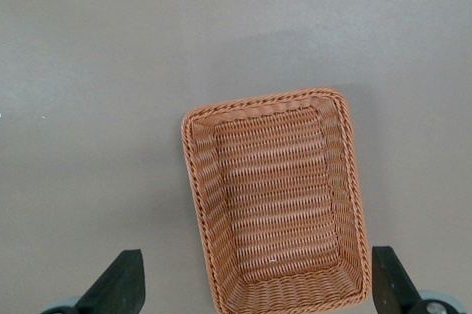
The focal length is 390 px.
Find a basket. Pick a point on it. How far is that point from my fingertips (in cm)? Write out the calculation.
Where the fingertips would meet: at (258, 254), depth: about 16.4 cm
Basket: at (269, 157), depth: about 61.9 cm
Ahead = object depth - fingertip depth = 61.9 - 16.4 = 45.5 cm
Right of the fingertips: about -1.3 cm
Down from the fingertips: about 1.0 cm
Straight-line distance = sqrt(ahead^2 + right^2 + down^2) = sqrt(45.5^2 + (-1.3)^2 + 1.0^2) = 45.5 cm
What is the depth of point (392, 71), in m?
0.609
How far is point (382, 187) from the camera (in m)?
0.628
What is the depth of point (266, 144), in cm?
61.7
